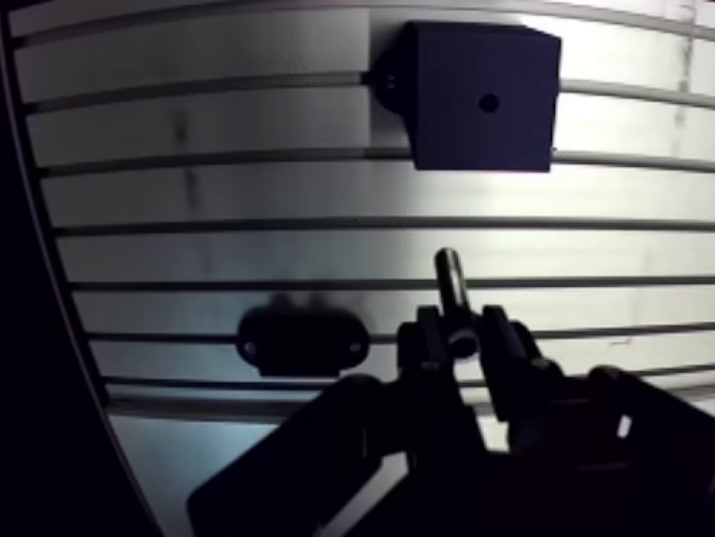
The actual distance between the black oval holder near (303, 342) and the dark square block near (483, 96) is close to 23 centimetres.
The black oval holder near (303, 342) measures 6 centimetres across.
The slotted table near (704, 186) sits 36 centimetres from the camera.
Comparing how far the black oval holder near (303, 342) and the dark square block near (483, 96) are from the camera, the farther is the black oval holder.
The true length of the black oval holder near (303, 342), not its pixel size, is 10 centimetres.
